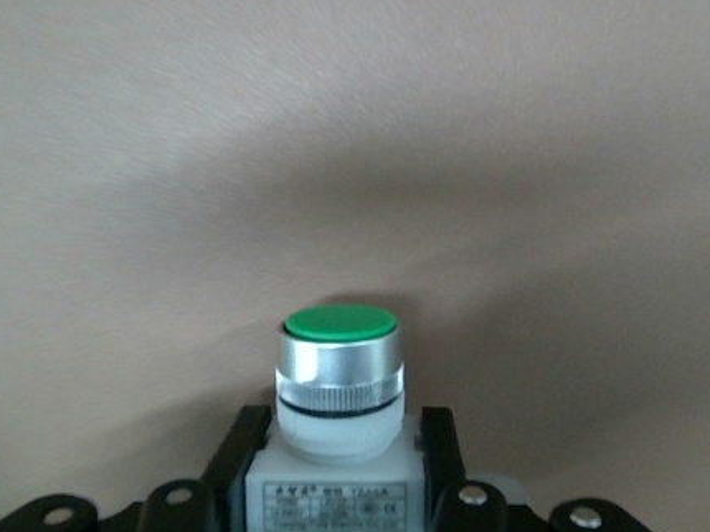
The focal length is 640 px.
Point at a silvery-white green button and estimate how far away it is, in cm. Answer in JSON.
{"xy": [339, 351], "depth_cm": 12.9}
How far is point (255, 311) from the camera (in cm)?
17.3
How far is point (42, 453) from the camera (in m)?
0.174
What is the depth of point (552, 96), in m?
0.170
